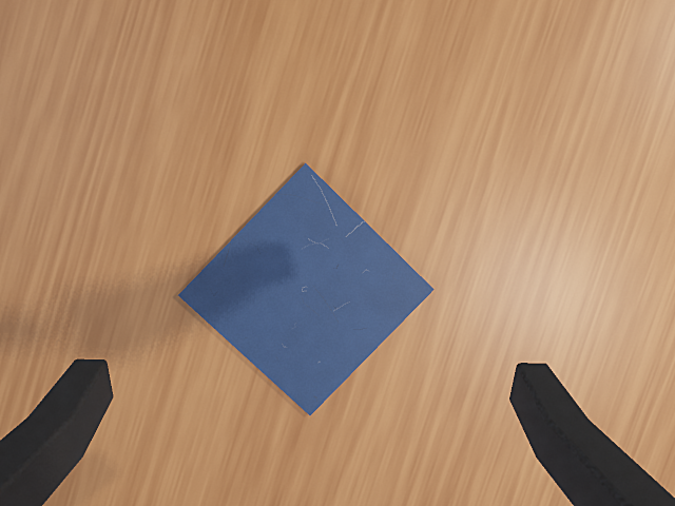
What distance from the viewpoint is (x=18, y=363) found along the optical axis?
22.5cm

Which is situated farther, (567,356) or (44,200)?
(567,356)

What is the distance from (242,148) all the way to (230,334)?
7.6cm

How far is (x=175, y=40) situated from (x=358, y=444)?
18.2cm

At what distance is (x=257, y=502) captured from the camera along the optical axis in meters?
0.24

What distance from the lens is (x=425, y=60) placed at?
224mm

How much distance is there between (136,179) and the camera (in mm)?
221

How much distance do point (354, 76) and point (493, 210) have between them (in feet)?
0.26

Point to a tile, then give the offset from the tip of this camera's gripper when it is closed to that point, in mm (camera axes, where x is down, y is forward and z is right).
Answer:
(306,290), offset (-15, 96, -7)

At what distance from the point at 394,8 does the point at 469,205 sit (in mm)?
84

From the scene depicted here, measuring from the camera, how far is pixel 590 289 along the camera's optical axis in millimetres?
238

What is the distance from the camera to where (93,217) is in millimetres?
222

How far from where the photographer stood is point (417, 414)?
0.24 meters

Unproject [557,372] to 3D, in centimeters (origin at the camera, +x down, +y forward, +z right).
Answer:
(5.2, 24.1, 9.5)

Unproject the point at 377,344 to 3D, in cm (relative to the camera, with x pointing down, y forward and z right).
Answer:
(3.8, 23.2, 1.7)

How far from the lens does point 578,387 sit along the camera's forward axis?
24.2 centimetres
